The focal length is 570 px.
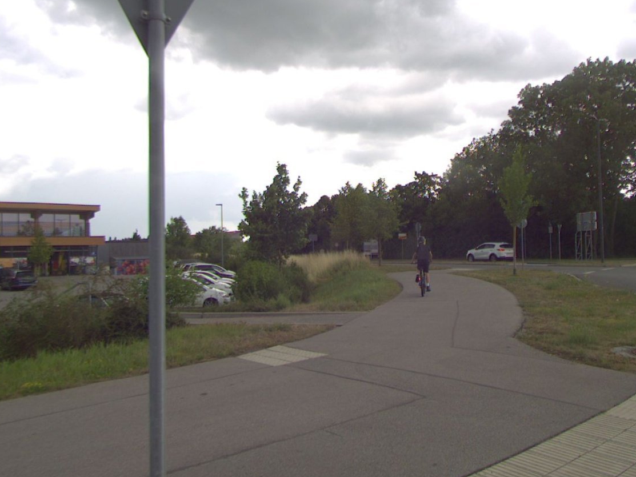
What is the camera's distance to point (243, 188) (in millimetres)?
25073

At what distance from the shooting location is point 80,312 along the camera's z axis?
9.99m

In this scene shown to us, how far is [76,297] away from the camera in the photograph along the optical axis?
34.6 ft

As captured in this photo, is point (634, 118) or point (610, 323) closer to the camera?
point (610, 323)

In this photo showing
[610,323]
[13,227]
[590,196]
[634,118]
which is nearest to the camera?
[610,323]

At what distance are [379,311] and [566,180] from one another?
39.4 metres

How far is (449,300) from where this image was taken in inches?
525

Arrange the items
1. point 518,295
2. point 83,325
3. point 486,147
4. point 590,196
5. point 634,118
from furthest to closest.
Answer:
point 486,147 → point 590,196 → point 634,118 → point 518,295 → point 83,325

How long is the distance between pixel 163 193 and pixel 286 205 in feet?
71.5

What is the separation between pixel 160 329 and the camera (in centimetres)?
1085

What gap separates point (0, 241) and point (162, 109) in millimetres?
66360

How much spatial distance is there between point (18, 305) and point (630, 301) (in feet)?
40.2

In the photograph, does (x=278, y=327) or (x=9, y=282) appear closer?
(x=278, y=327)

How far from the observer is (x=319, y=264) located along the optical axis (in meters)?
35.7

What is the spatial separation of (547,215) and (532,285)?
36749 mm

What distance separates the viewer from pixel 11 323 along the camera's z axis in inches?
397

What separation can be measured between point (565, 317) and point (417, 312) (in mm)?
2765

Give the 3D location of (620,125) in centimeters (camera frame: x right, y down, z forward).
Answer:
(2277, -819, 4187)

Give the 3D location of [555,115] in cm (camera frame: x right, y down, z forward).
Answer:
(1955, -974, 4607)

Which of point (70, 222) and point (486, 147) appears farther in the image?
point (486, 147)

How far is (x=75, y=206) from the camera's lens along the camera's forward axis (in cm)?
6808

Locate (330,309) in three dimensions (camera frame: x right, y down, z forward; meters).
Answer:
(0.28, 1.54, 12.75)

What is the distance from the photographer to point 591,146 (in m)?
45.4
